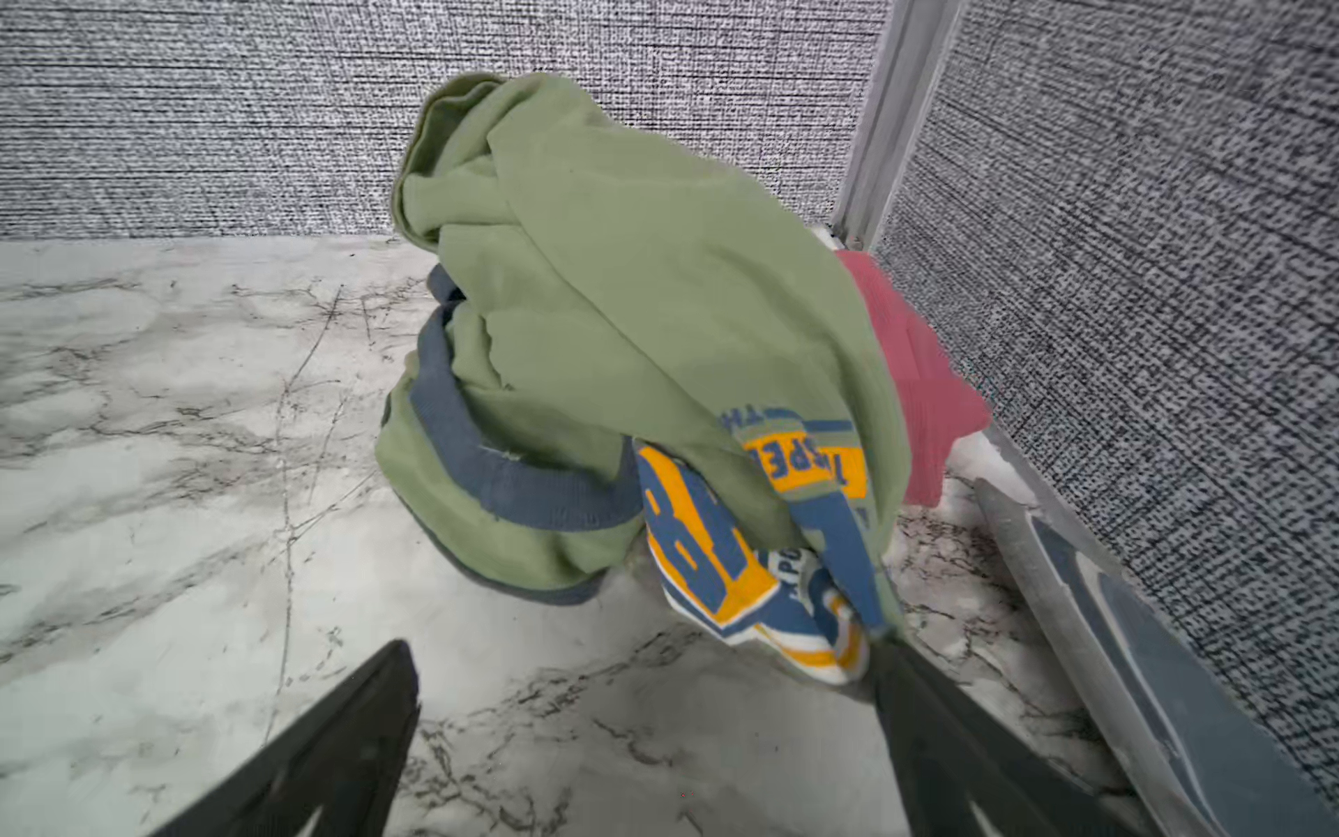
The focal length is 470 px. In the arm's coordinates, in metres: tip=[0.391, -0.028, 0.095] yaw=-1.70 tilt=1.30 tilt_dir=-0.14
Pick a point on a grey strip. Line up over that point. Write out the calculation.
Grey strip: at (1086, 579)
Going straight down, the gripper lands at: (638, 776)
Error right in the image ≈ 0.168 m
Error up in the image ≈ 0.050 m
Image right, in the arm's axes = (cos(yaw), sin(yaw)) = (cos(-1.70), sin(-1.70)) = (-0.129, -0.992)
Image up, in the arm's axes = (-sin(yaw), cos(yaw)) = (0.992, -0.129)
Move = error right × image right + error up × image up = 0.168 × (-0.129, -0.992) + 0.050 × (0.992, -0.129) = (0.028, -0.173) m
Target = tip + move = (0.391, -0.028) + (0.028, -0.173) = (0.419, -0.201) m
Length of the move = √(0.028² + (-0.173)²) = 0.175 m
Lined up already (within 0.02 m)? 0.175 ≥ 0.02, so no
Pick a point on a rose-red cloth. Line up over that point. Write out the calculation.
Rose-red cloth: at (921, 377)
Going straight down, the gripper lands at: (638, 776)
Error right in the image ≈ 0.116 m
Error up in the image ≈ 0.112 m
Image right, in the arm's axes = (cos(yaw), sin(yaw)) = (cos(-1.70), sin(-1.70)) = (-0.129, -0.992)
Image up, in the arm's axes = (-sin(yaw), cos(yaw)) = (0.992, -0.129)
Move = error right × image right + error up × image up = 0.116 × (-0.129, -0.992) + 0.112 × (0.992, -0.129) = (0.096, -0.130) m
Target = tip + move = (0.391, -0.028) + (0.096, -0.130) = (0.487, -0.158) m
Length of the move = √(0.096² + (-0.130)²) = 0.162 m
Lined up already (within 0.02 m)? 0.162 ≥ 0.02, so no
